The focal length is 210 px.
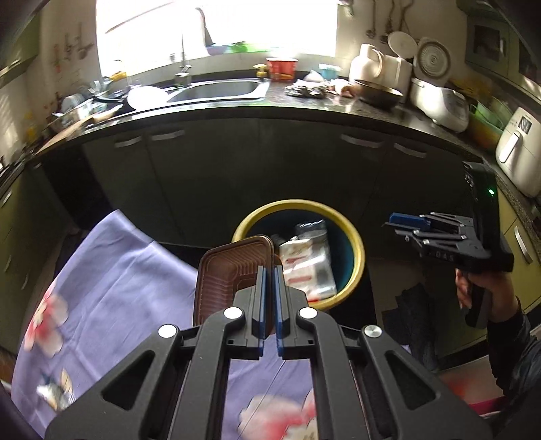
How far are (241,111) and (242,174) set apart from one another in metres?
0.225

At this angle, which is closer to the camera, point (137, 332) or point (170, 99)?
point (137, 332)

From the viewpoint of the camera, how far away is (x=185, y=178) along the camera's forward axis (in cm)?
71.6

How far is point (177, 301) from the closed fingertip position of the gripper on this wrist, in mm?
172

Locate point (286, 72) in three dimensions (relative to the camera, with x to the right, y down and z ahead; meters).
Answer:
(0.080, -0.677, 0.765)

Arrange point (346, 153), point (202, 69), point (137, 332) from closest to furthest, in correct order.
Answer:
point (137, 332) → point (346, 153) → point (202, 69)

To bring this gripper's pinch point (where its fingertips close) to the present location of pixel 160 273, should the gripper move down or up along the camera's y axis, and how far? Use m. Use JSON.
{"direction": "down", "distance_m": 0.038}

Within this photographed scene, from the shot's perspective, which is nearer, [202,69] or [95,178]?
[95,178]

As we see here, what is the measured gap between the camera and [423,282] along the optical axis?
0.950 m

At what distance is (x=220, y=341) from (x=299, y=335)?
28 mm

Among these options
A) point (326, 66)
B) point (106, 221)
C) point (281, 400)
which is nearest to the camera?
point (281, 400)

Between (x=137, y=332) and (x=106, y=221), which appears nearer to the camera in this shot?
(x=137, y=332)

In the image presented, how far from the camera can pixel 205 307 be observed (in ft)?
0.469

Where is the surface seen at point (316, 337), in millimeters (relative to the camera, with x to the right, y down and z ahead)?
(16, 40, 62)

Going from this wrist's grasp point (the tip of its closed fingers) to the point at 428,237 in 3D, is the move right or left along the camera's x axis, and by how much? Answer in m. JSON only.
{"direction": "right", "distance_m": 0.173}

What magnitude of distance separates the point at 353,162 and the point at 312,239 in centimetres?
36.1

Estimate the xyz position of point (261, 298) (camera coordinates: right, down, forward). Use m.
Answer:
(-0.003, 0.034, 0.088)

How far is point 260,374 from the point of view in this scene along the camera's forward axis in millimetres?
182

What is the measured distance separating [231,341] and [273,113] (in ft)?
1.849

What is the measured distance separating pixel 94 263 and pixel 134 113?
0.614 m

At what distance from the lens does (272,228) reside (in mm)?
438

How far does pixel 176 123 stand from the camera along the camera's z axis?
0.549 meters

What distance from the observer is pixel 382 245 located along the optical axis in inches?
36.20

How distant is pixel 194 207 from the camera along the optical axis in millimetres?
829

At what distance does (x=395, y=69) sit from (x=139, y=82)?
135.8 cm

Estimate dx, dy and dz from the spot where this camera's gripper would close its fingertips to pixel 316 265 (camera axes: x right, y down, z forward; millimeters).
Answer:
(80, 38, 204)

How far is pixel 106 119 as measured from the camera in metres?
0.588
